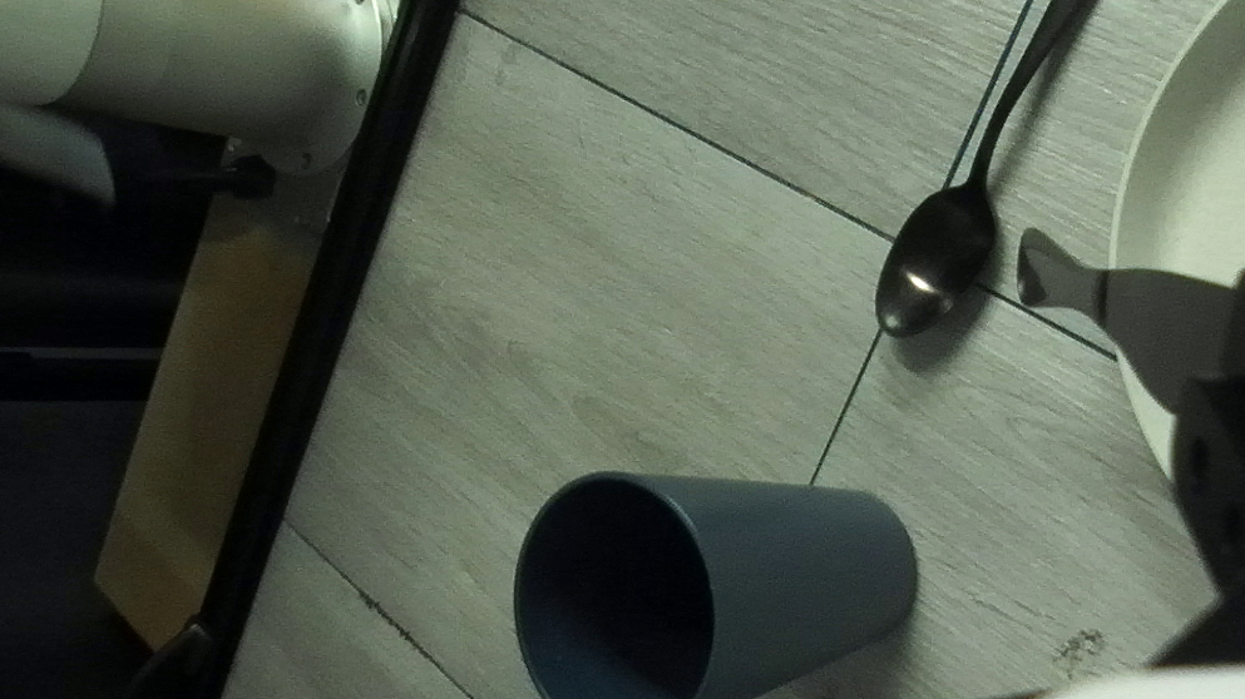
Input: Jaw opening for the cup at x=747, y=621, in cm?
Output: 8.1
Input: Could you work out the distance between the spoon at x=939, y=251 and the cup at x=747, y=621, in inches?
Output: 6.9
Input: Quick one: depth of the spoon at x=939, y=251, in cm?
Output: 53.0
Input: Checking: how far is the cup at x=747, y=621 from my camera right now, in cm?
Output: 43.7
